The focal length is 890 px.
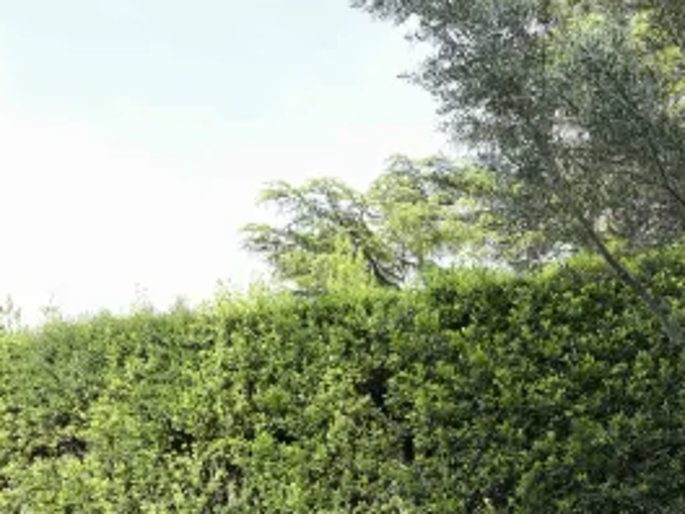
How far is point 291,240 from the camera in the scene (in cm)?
2725

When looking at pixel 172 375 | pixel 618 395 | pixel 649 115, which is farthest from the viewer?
pixel 172 375

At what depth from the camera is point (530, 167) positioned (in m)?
5.90

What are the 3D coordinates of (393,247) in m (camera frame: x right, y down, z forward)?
(1.54, -0.20, 26.29)

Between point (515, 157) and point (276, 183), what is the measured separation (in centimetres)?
2214

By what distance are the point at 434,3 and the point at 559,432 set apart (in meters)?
4.77

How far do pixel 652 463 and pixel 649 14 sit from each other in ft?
13.8

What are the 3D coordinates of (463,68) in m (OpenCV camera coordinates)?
(0.79, -1.19, 5.86)

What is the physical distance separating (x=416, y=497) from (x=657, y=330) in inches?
121

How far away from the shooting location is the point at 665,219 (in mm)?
6100

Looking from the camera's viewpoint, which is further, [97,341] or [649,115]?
[97,341]

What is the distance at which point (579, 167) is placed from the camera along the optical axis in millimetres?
5939

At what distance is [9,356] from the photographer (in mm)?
12682

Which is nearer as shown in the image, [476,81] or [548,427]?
[476,81]

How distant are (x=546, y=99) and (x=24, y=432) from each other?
30.2 feet

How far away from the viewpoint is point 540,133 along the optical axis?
5797mm

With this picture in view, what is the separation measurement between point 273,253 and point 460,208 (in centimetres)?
605

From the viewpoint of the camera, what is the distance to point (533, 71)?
572 cm

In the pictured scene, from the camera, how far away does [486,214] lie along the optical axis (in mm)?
7078

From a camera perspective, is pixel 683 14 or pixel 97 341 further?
pixel 97 341

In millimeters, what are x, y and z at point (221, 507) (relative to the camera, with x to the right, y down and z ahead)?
(-1446, 3035, 10514)

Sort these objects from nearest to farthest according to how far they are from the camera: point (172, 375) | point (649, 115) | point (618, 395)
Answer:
1. point (649, 115)
2. point (618, 395)
3. point (172, 375)

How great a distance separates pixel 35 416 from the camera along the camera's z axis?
39.7ft
